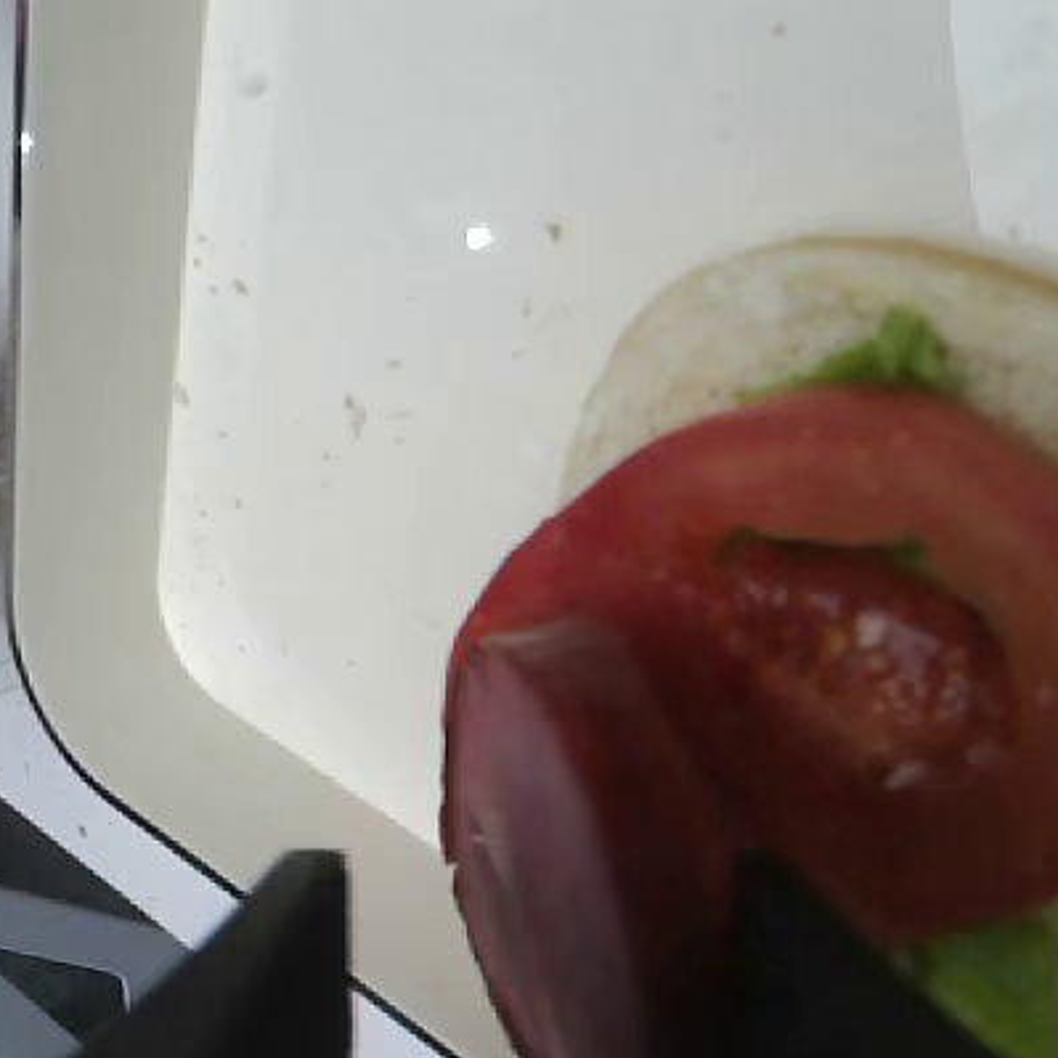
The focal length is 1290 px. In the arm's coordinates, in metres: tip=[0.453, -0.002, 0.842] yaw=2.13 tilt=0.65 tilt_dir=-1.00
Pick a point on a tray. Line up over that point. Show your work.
Tray: pixel (110, 401)
Going straight down, the gripper lands at: (538, 954)
Error right in the image ≈ -0.120 m
Error up in the image ≈ 0.025 m
Image right, in the arm's axes = (cos(yaw), sin(yaw)) = (cos(2.13), sin(2.13)) = (-0.531, 0.848)
Image up, in the arm's axes = (-sin(yaw), cos(yaw)) = (-0.848, -0.531)
Move = error right · image right + error up · image up = -0.120 · (-0.531, 0.848) + 0.025 · (-0.848, -0.531) = (0.043, -0.115) m
New position = tip + move = (0.453, -0.002) + (0.043, -0.115) = (0.496, -0.117) m
Distance to move = √(0.043² + (-0.115)²) = 0.123 m
Lined up to begin with (within 0.02 m)? 0.123 ≥ 0.02, so no
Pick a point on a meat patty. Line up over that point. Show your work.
Meat patty: pixel (587, 876)
Going straight down, the gripper lands at: (538, 954)
Error right in the image ≈ 0.007 m
Error up in the image ≈ 0.012 m
Image right, in the arm's axes = (cos(yaw), sin(yaw)) = (cos(2.13), sin(2.13)) = (-0.531, 0.848)
Image up, in the arm's axes = (-sin(yaw), cos(yaw)) = (-0.848, -0.531)
Move = error right · image right + error up · image up = 0.007 · (-0.531, 0.848) + 0.012 · (-0.848, -0.531) = (-0.014, 0.000) m
New position = tip + move = (0.453, -0.002) + (-0.014, 0.000) = (0.439, -0.002) m
Distance to move = √((-0.014)² + 0.000²) = 0.014 m
Lined up to begin with (within 0.02 m)? 0.014 < 0.02, so yes
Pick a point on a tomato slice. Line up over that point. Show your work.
Tomato slice: pixel (934, 688)
Going straight down, the gripper lands at: (538, 954)
Error right in the image ≈ 0.022 m
Error up in the image ≈ 0.020 m
Image right, in the arm's axes = (cos(yaw), sin(yaw)) = (cos(2.13), sin(2.13)) = (-0.531, 0.848)
Image up, in the arm's axes = (-sin(yaw), cos(yaw)) = (-0.848, -0.531)
Move = error right · image right + error up · image up = 0.022 · (-0.531, 0.848) + 0.020 · (-0.848, -0.531) = (-0.029, 0.008) m
New position = tip + move = (0.453, -0.002) + (-0.029, 0.008) = (0.424, 0.006) m
Distance to move = √((-0.029)² + 0.008²) = 0.030 m
Lined up to begin with (within 0.02 m)? 0.030 ≥ 0.02, so no
